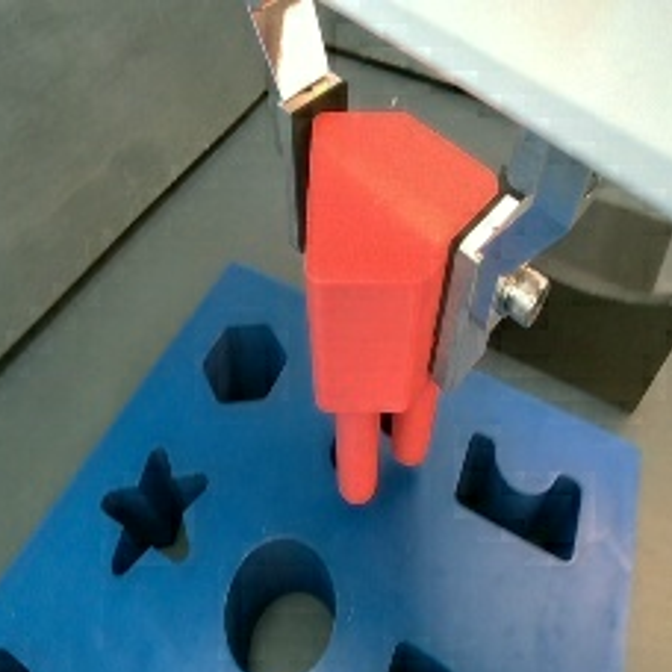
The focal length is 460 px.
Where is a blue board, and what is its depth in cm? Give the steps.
Pixel: (490, 579)
Edge pixels: (54, 511), (635, 511)
Span in pixels = 635 − 54 = 581 px
Physical span ≈ 24.9 cm
Depth = focal length × physical span ÷ span in pixels = 460 × 24.9 ÷ 581 = 19.7 cm
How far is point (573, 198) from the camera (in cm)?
9.3
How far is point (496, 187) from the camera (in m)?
0.123
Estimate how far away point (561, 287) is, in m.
0.255
